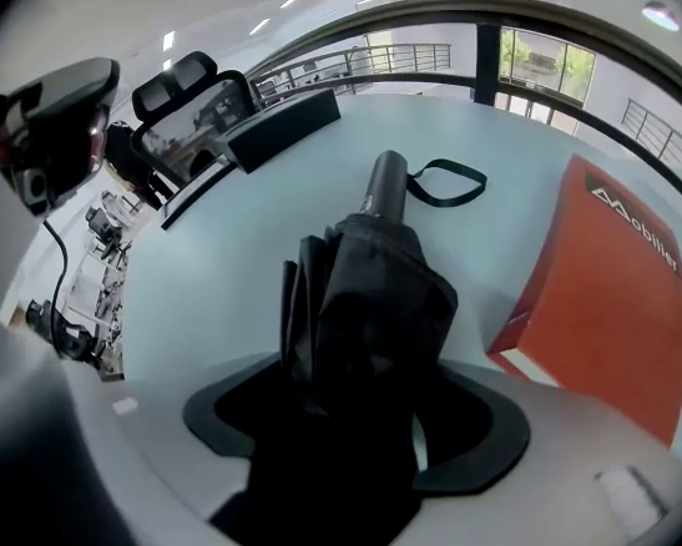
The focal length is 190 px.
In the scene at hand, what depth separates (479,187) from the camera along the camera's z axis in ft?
0.483

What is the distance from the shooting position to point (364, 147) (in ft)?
0.778

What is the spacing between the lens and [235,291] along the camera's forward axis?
168mm

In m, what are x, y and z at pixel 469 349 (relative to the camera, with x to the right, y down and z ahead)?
(0.075, 0.046, 0.093)

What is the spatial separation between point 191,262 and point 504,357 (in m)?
0.329

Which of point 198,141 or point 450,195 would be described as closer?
point 450,195

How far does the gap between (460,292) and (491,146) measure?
0.230m

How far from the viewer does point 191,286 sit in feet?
0.639

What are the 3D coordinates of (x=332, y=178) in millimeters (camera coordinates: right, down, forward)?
(-12, -115, 215)

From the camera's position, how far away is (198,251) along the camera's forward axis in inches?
8.95

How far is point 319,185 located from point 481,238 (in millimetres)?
184

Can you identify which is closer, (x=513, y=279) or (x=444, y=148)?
(x=513, y=279)

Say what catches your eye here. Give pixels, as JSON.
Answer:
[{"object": "umbrella", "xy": [373, 274]}]

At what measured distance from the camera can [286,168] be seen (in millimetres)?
267

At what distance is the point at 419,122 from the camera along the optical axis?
0.247 meters

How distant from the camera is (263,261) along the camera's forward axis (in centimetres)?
17.6

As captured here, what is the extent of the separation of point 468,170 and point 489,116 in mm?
240

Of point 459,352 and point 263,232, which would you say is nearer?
point 459,352
